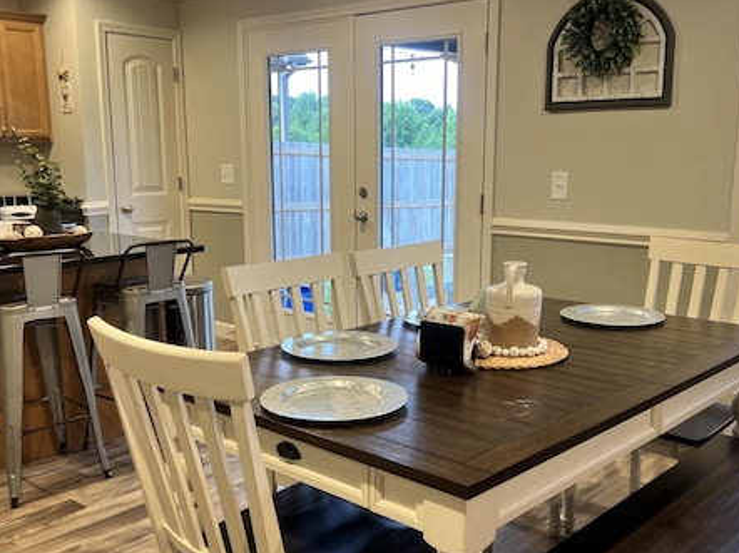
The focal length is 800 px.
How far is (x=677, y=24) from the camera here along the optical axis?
3.37 m

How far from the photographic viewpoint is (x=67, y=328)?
3.32 meters

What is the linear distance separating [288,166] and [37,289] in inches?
93.5

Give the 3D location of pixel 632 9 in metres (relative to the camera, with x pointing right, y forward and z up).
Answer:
(1.12, 3.44, 1.14)

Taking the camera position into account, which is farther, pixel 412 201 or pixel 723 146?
pixel 412 201

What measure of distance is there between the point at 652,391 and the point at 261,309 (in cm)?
112

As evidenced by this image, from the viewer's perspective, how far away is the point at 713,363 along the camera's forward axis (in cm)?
200

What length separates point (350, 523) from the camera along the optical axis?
1.79 m

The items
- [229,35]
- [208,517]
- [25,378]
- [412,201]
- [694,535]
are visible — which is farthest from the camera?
[229,35]

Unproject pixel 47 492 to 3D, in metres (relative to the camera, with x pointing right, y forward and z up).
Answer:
(-1.25, 3.10, -0.84)

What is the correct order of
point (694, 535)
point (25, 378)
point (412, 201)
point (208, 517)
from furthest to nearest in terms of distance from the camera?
1. point (412, 201)
2. point (25, 378)
3. point (694, 535)
4. point (208, 517)

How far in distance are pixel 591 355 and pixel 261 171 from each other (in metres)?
3.49

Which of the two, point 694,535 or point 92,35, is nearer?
point 694,535

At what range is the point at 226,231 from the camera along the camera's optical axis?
5516 millimetres

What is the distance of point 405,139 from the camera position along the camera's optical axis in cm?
443

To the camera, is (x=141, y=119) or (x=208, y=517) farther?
(x=141, y=119)

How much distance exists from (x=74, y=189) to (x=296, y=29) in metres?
1.78

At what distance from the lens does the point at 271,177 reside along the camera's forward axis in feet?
17.0

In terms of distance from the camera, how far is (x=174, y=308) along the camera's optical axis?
3.53 m

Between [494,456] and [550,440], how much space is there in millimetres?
143

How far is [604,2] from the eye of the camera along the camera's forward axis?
350 cm

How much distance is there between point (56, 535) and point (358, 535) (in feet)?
4.97

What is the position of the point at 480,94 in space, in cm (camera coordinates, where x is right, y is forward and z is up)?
(55, 402, 90)
